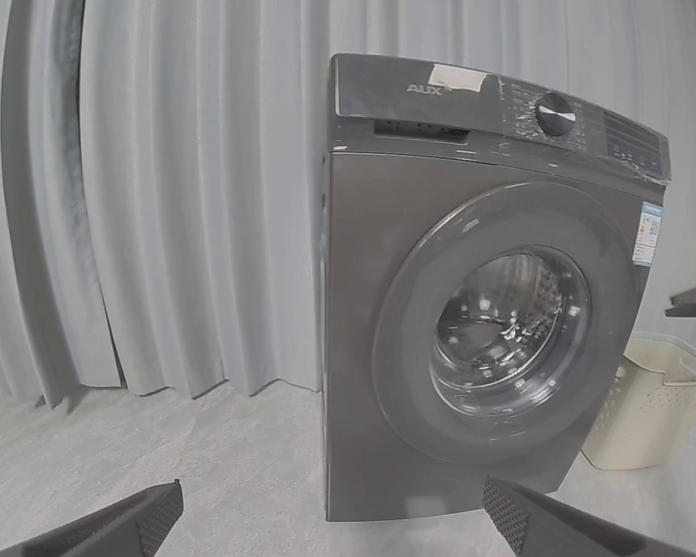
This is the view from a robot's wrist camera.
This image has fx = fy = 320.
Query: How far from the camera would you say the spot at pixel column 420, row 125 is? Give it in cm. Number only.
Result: 37.8
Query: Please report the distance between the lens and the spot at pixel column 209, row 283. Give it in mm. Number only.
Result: 967
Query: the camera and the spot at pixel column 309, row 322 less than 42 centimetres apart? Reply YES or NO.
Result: NO
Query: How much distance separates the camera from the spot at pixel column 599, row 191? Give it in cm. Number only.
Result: 41.7
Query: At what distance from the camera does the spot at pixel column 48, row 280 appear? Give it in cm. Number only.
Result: 78.6
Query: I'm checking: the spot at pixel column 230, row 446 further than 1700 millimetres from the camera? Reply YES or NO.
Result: NO
